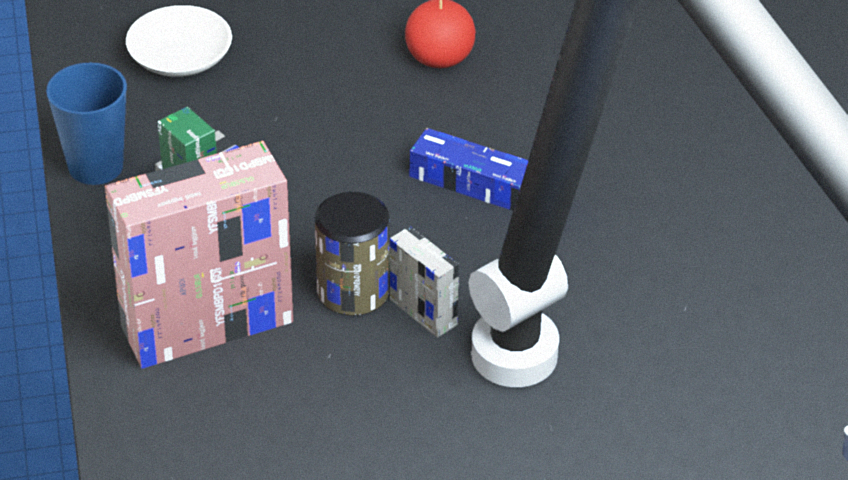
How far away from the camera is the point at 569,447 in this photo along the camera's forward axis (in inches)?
88.72

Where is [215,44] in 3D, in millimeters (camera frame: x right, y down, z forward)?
(-238, -223, 2677)

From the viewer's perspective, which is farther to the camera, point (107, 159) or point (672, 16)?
point (672, 16)

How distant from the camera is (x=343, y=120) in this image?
259.7 cm

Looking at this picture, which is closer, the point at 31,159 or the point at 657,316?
the point at 657,316

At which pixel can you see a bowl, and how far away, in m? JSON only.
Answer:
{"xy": [179, 40], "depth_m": 2.689}

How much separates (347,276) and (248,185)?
0.164 m

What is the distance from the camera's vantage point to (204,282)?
2.280 m

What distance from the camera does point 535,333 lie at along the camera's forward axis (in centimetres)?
229.0

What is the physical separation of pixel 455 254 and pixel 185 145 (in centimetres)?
32.1

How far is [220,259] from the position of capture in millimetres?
2269

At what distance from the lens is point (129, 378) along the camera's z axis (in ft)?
7.592

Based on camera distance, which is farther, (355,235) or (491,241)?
(491,241)

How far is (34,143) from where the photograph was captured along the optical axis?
3.865m

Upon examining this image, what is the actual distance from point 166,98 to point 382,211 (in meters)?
0.403

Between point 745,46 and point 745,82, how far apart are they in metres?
0.029

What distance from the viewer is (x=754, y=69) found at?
178.5 centimetres

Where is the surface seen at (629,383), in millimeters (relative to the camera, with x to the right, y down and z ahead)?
(203, 141, 2314)
